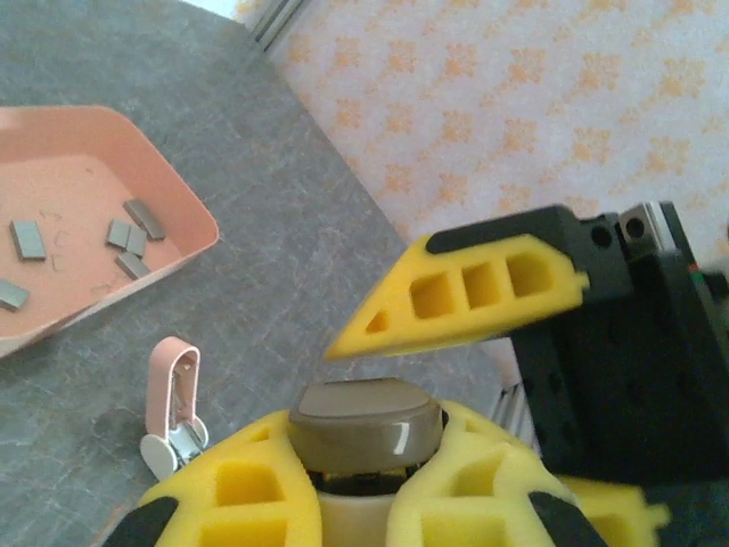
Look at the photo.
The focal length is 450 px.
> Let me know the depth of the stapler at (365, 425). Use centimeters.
6.8
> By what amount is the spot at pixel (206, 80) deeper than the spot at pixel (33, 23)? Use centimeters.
15.9
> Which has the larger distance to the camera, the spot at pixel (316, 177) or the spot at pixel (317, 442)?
spot at pixel (316, 177)
